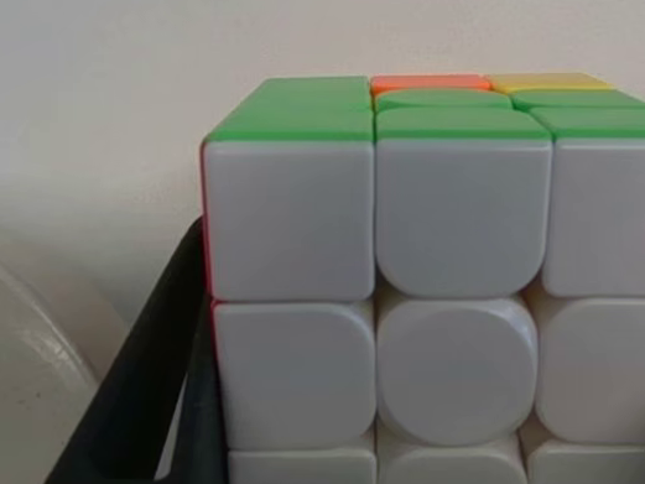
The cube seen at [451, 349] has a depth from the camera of 98 millimeters.
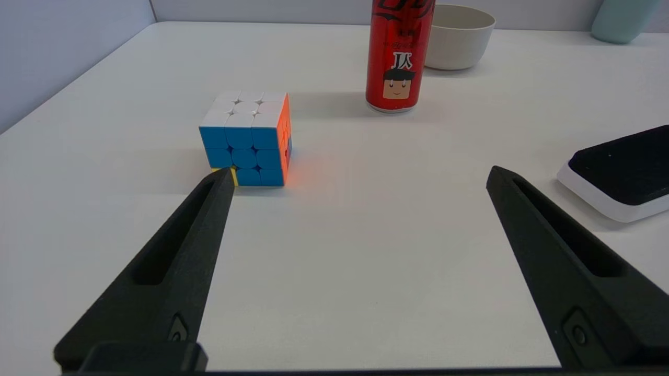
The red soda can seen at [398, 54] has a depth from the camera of 316 millimeters.
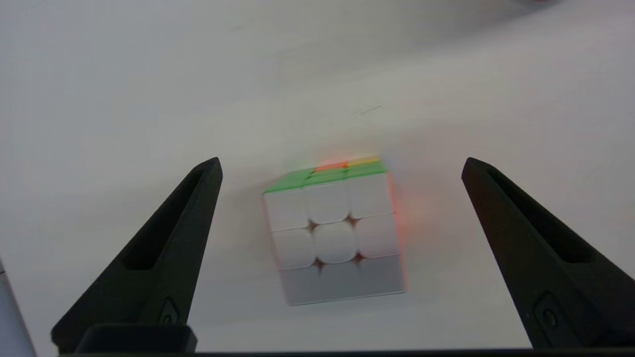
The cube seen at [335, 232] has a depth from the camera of 140 millimeters.
